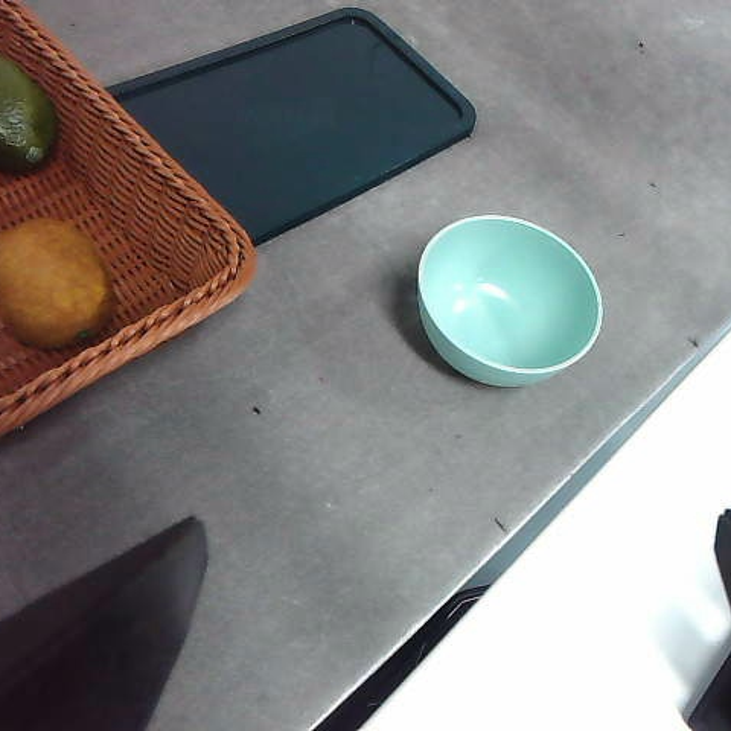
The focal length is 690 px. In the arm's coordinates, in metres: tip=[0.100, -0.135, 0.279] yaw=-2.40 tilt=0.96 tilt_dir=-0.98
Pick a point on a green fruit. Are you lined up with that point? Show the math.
Green fruit: at (11, 118)
Going straight down, the gripper lands at: (351, 722)
Error right in the picture ~ -0.226 m
Error up in the picture ~ 0.295 m
Picture right, in the arm's axes = (cos(yaw), sin(yaw)) = (cos(-2.40), sin(-2.40)) = (-0.737, -0.675)
Picture up, in the arm's axes = (-sin(yaw), cos(yaw)) = (0.675, -0.737)
Move = error right * picture right + error up * picture up = -0.226 * (-0.737, -0.675) + 0.295 * (0.675, -0.737) = (0.366, -0.065) m
Goal = tip + move = (0.100, -0.135) + (0.366, -0.065) = (0.466, -0.200) m
Distance to move = sqrt(0.366**2 + (-0.065)**2) = 0.372 m
Lined up (within 0.02 m)? 0.372 >= 0.02, so no
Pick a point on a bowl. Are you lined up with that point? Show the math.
Bowl: at (507, 296)
Going straight down, the gripper lands at: (351, 722)
Error right in the picture ~ 0.083 m
Error up in the picture ~ 0.266 m
Picture right, in the arm's axes = (cos(yaw), sin(yaw)) = (cos(-2.40), sin(-2.40)) = (-0.737, -0.675)
Picture up, in the arm's axes = (-sin(yaw), cos(yaw)) = (0.675, -0.737)
Move = error right * picture right + error up * picture up = 0.083 * (-0.737, -0.675) + 0.266 * (0.675, -0.737) = (0.118, -0.252) m
Goal = tip + move = (0.100, -0.135) + (0.118, -0.252) = (0.218, -0.387) m
Distance to move = sqrt(0.118**2 + (-0.252)**2) = 0.278 m
Lined up (within 0.02 m)? 0.278 >= 0.02, so no
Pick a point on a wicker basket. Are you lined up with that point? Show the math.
Wicker basket: at (175, 252)
Going straight down, the gripper lands at: (351, 722)
Error right in the picture ~ -0.129 m
Error up in the picture ~ 0.243 m
Picture right, in the arm's axes = (cos(yaw), sin(yaw)) = (cos(-2.40), sin(-2.40)) = (-0.737, -0.675)
Picture up, in the arm's axes = (-sin(yaw), cos(yaw)) = (0.675, -0.737)
Move = error right * picture right + error up * picture up = -0.129 * (-0.737, -0.675) + 0.243 * (0.675, -0.737) = (0.259, -0.092) m
Goal = tip + move = (0.100, -0.135) + (0.259, -0.092) = (0.359, -0.227) m
Distance to move = sqrt(0.259**2 + (-0.092)**2) = 0.275 m
Lined up (within 0.02 m)? 0.275 >= 0.02, so no
